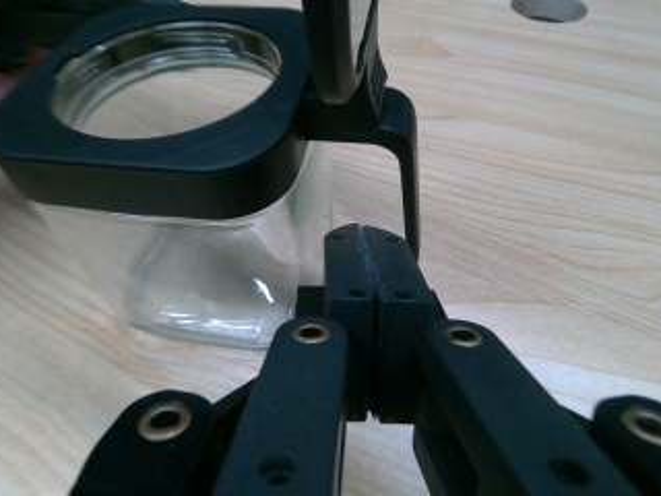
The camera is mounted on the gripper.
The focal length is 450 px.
**Let me know the depth of point (428, 329). Give it in mm. Roughly is fine. Leave out the unit.**
75

**Let me know the depth of point (604, 383). Give it in mm. Roughly is fine. Leave out the unit.**
140

**Let me know the depth of point (201, 329). Give it in mm. Roughly is fine. Leave out the unit.**
155

**Let me know the depth of point (490, 164). Give it in mm. Roughly is fine. Leave out the unit.**
204

**Let me know the depth of point (556, 73). Give it in mm. Roughly is fine. Leave out the unit.**
249

